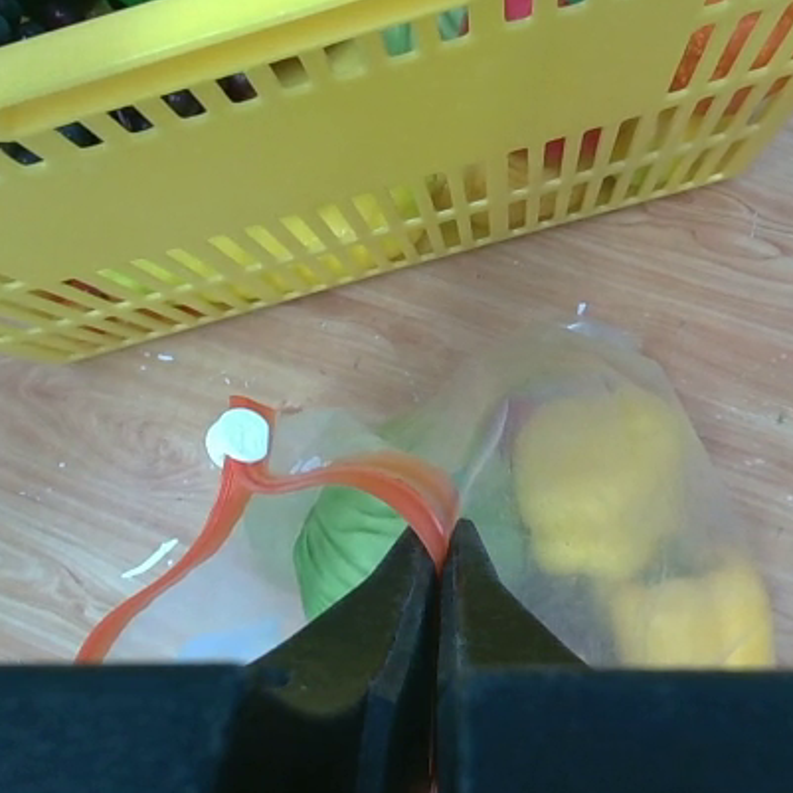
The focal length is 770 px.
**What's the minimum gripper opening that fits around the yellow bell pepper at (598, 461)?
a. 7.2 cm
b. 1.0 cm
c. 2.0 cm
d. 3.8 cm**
a

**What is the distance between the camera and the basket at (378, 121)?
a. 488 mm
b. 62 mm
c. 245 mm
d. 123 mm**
c

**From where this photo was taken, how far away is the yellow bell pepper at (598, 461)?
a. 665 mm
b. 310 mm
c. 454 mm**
b

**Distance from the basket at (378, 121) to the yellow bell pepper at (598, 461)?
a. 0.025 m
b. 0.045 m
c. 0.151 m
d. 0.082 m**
c

